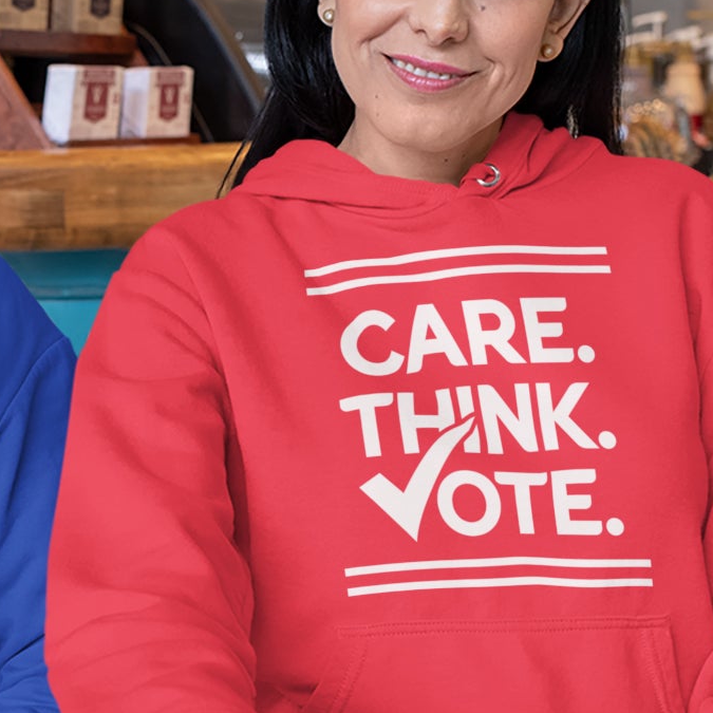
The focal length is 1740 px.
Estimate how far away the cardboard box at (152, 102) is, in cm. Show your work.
Endpoints: (121, 102), (191, 102)
True size ≈ 9.3 cm
Size in pixels = 191 - 121 = 70 px
Depth = focal length * true size / size in pixels = 1740 * 9.3 / 70 = 231.2 cm
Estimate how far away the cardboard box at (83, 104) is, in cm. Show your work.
Endpoints: (42, 105), (121, 105)
True size ≈ 9.9 cm
Size in pixels = 121 - 42 = 79 px
Depth = focal length * true size / size in pixels = 1740 * 9.9 / 79 = 218.1 cm
